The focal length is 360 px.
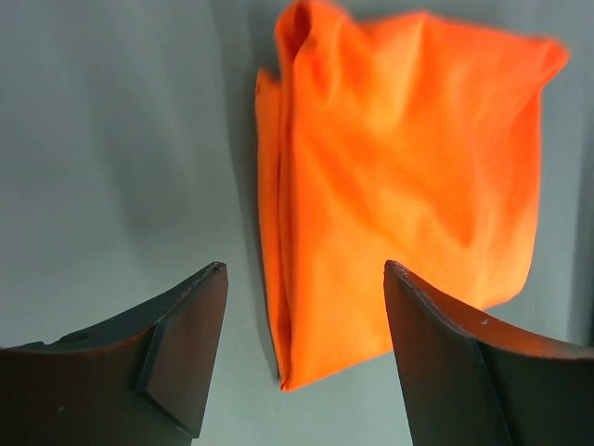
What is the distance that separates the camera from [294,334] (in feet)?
0.651

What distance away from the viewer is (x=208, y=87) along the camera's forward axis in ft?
0.551

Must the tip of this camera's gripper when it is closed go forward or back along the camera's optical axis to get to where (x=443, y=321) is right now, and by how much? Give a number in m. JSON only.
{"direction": "back", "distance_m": 0.064}

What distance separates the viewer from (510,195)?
0.826 ft

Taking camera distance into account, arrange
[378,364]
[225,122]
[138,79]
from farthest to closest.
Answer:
[378,364] → [225,122] → [138,79]

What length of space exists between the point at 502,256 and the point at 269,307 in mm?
173

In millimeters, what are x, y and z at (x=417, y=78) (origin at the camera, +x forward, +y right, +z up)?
(199, 64, 80)

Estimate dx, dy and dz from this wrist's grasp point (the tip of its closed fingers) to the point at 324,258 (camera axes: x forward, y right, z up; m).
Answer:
(0.041, 0.011, 0.001)

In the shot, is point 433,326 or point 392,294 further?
point 392,294

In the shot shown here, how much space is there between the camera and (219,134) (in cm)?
17.5

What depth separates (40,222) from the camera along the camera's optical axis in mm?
144

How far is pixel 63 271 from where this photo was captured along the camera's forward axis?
152mm

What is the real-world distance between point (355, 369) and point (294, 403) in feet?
0.170

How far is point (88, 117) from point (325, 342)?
16.2 cm

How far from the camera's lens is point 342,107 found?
0.567ft

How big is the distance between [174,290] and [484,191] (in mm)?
209

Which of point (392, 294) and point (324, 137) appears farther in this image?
point (324, 137)

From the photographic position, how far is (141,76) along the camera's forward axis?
0.500ft

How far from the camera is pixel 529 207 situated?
10.34 inches

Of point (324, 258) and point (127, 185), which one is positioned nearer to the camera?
point (127, 185)

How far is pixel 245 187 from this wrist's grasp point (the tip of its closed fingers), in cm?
6.2

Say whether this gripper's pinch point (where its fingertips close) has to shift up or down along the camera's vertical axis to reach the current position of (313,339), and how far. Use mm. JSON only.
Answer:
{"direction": "down", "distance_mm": 46}

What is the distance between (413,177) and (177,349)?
0.162 meters

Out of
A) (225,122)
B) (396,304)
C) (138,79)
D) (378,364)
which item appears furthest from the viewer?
(378,364)

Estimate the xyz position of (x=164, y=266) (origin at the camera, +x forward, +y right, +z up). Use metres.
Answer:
(0.174, -0.066, -0.021)

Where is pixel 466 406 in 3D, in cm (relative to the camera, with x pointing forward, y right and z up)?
(7.2, 3.3, -3.7)

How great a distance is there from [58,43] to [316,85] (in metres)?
0.101
